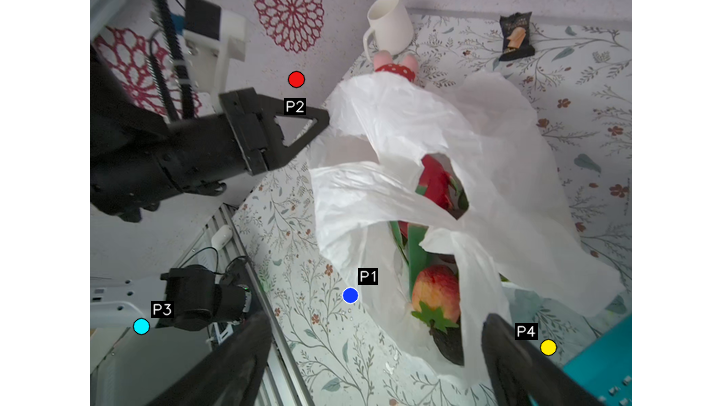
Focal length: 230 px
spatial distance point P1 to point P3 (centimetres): 29
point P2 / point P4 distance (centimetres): 73
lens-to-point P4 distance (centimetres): 24
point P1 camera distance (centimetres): 39
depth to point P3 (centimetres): 34
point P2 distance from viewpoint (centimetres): 64
